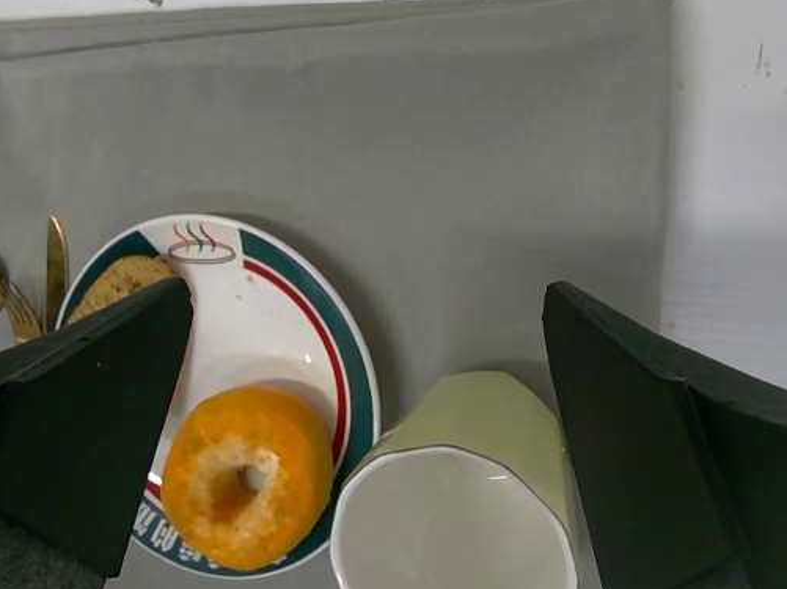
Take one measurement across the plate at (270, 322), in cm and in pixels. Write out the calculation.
Real size ≈ 19.4 cm
Edges: (171, 216), (292, 566)
Apparent size = √((292 - 171)² + (566 - 216)²) = 370 px
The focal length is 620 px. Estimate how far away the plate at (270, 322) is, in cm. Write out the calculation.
Depth = focal length × real size / apparent size = 620 × 19.4 / 370 = 32.5 cm
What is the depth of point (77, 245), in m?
0.371
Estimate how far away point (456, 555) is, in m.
0.230
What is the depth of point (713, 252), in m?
0.277
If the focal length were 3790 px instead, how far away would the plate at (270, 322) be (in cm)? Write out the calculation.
Depth = focal length × real size / apparent size = 3790 × 19.4 / 370 = 198.7 cm
